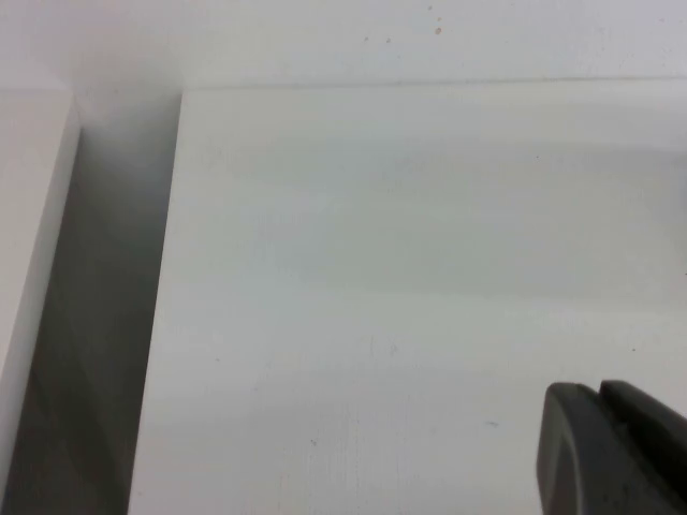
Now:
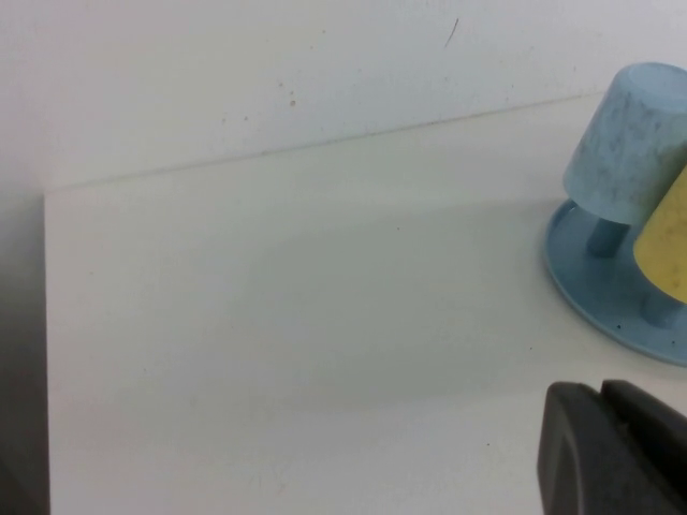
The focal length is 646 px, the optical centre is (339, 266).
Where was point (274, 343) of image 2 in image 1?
[394, 235]
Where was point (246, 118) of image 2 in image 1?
[389, 40]
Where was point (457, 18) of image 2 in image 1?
out of view
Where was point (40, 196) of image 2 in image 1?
[178, 92]
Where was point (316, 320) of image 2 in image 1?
[440, 222]
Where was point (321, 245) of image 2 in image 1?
[451, 163]
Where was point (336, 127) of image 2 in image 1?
[477, 65]
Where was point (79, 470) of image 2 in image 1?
[187, 304]
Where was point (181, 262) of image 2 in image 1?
[307, 159]
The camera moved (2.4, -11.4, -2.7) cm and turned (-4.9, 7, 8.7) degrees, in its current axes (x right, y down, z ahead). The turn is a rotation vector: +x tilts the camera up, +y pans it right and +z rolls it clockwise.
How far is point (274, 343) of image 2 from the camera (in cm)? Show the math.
Same point in image 1: (394, 235)
Lens distortion: small
Without the rotation = (394, 235) rotated by (4.9, -7, -8.7) degrees = (306, 178)
Parallax in y = 178 - 343 = -165 px
Pixels from centre = 178 - 266 = -88 px
Depth = (focal length · move down - pixels from centre · move ahead) / parallax = (646 · (-11.4) - (-88) · (-2.7)) / (-165) = (-7364.4 - 237.6) / (-165) = -7602 / (-165) = 46.1 cm
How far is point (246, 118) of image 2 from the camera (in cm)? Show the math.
Same point in image 1: (389, 40)
Lens distortion: small
Without the rotation = (389, 40) rotated by (4.9, -7, -8.7) degrees = (270, -23)
Parallax in y = -23 - 118 = -141 px
Pixels from centre = -23 - 266 = -289 px
Depth = (focal length · move down - pixels from centre · move ahead) / parallax = (646 · (-11.4) - (-289) · (-2.7)) / (-141) = (-7364.4 - 780.3) / (-141) = -8144.7 / (-141) = 57.8 cm
